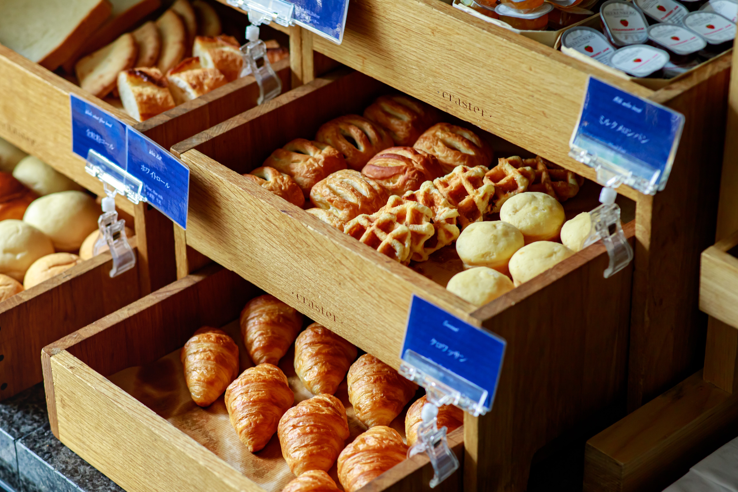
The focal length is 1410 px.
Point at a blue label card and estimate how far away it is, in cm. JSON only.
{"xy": [455, 346], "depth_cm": 103.1}
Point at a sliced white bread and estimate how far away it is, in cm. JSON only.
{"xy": [106, 65], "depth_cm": 145.4}
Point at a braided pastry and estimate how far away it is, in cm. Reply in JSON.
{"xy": [354, 138], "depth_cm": 129.3}
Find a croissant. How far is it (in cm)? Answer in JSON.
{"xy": [258, 404], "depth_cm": 117.7}
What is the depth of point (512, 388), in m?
1.06
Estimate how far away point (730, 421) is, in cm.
117.5
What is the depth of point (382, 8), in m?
1.17
